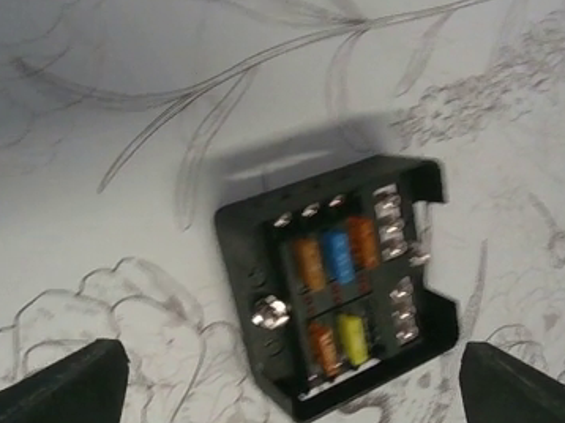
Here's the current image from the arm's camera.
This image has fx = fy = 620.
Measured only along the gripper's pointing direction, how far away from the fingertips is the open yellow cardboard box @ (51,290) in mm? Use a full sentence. The camera can't see the open yellow cardboard box from here.
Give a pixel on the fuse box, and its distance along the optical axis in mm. (335,288), 241 mm
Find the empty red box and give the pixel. This photo doesn't show any empty red box.
